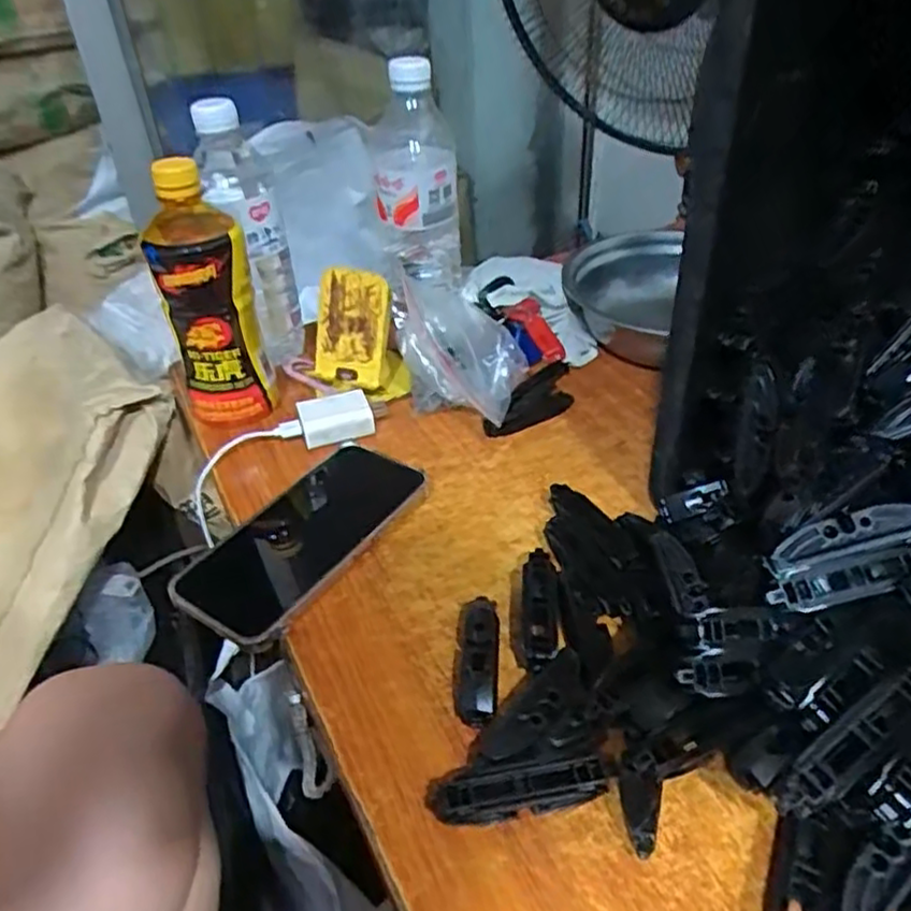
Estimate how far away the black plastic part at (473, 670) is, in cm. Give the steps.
Edges: (479, 596), (474, 728)
Actual span ≈ 7.1 cm
Span in the image = √((479 - 474)² + (728 - 596)²) = 132 px
Focal length ≈ 730 px
Distance from the camera = focal length × actual span / span in the image = 730 × 7.1 / 132 = 39.3 cm
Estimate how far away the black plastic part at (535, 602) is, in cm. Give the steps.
Edges: (535, 549), (535, 671)
Actual span ≈ 6.8 cm
Span in the image = 671 - 549 = 122 px
Distance from the camera = focal length × actual span / span in the image = 730 × 6.8 / 122 = 40.7 cm
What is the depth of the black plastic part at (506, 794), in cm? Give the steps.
Edges: (425, 800), (609, 782)
Actual span ≈ 8.4 cm
Span in the image = √((609 - 425)² + (800 - 782)²) = 185 px
Distance from the camera = focal length × actual span / span in the image = 730 × 8.4 / 185 = 33.1 cm
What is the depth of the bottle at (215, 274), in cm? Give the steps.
Edges: (166, 156), (250, 421)
Actual span ≈ 20.4 cm
Span in the image = √((250 - 166)² + (421 - 156)²) = 278 px
Distance from the camera = focal length × actual span / span in the image = 730 × 20.4 / 278 = 53.6 cm
